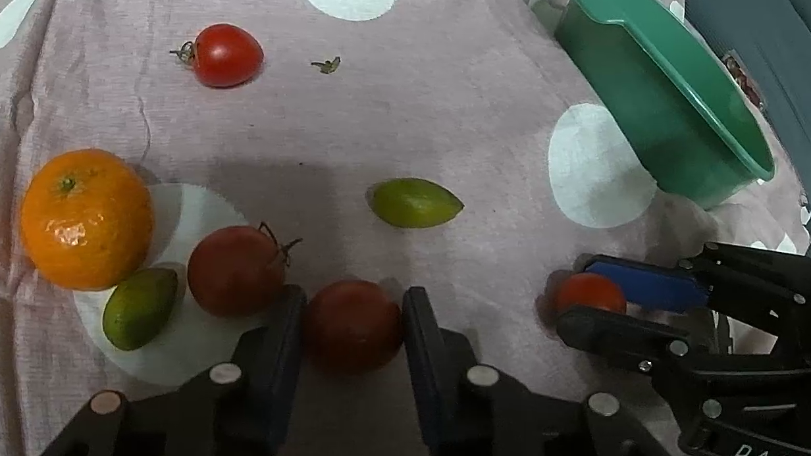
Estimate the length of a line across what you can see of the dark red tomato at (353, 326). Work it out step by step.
Physical size ≈ 2.7 cm
Endpoints: (353, 279), (353, 375)
Size in the image = 375 − 279 = 96 px
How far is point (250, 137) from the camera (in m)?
0.155
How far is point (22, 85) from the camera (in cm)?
10.6
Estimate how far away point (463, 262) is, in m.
0.151
